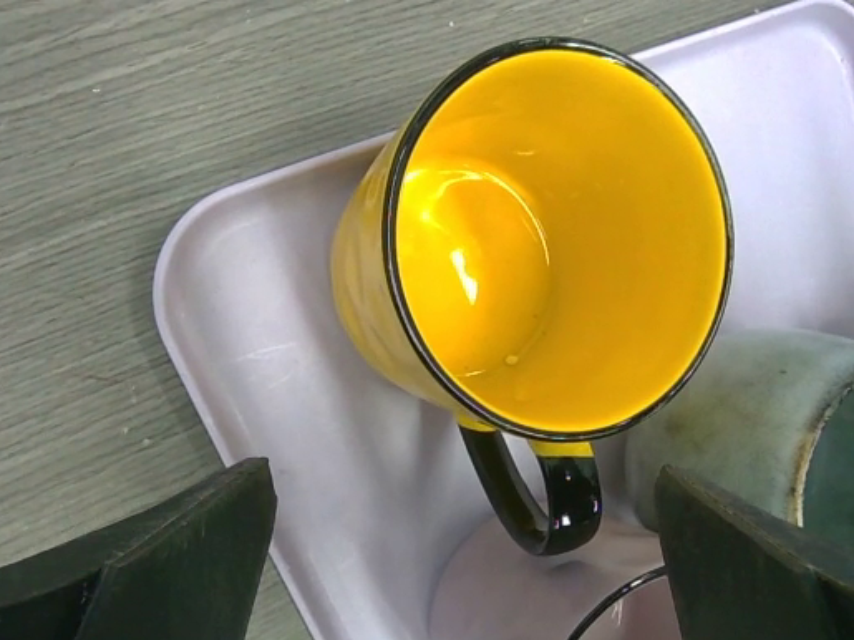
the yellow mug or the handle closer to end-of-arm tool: the handle
